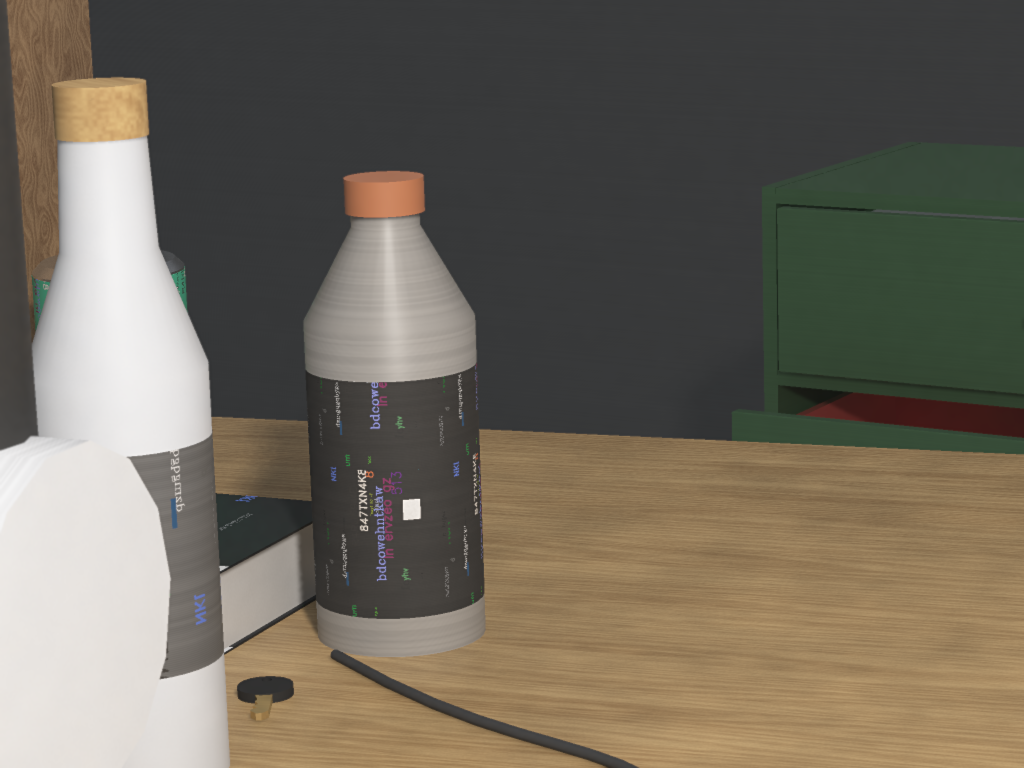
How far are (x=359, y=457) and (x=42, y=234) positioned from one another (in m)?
0.34

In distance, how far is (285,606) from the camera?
1.13m

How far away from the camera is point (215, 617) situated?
0.94m

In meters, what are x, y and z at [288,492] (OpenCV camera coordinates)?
(-0.104, 0.050, 1.321)

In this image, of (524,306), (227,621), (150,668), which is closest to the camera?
(150,668)

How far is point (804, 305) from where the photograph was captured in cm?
253.2

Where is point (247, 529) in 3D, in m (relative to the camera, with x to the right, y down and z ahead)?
(-0.105, 0.058, 1.131)

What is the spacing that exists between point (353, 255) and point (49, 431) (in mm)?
183

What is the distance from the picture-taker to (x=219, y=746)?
0.95m

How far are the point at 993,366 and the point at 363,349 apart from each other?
4.847ft

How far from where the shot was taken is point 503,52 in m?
4.85

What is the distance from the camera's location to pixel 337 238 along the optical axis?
5112mm

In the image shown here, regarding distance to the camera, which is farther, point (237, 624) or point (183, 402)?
point (237, 624)

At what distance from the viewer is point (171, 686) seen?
3.036 ft

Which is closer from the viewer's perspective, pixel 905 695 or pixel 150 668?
pixel 150 668

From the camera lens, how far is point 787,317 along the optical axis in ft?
8.34

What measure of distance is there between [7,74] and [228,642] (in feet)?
1.60
